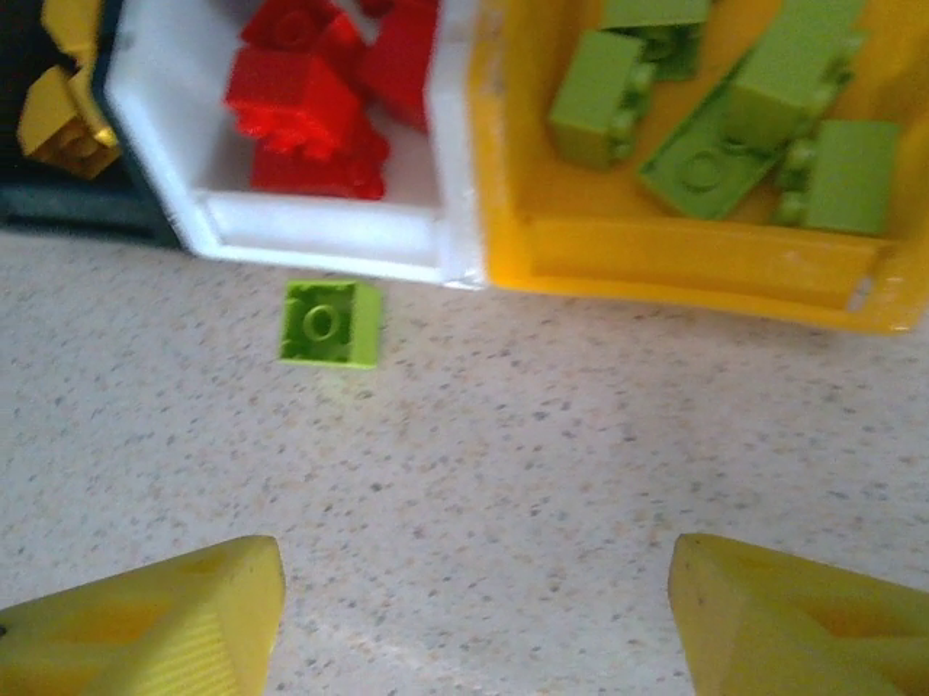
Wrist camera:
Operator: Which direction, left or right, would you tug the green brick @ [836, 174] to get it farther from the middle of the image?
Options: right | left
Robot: right
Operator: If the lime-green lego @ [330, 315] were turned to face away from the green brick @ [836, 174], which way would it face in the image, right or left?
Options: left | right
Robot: left
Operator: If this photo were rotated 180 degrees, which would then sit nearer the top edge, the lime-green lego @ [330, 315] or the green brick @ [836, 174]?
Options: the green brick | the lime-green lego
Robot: the lime-green lego
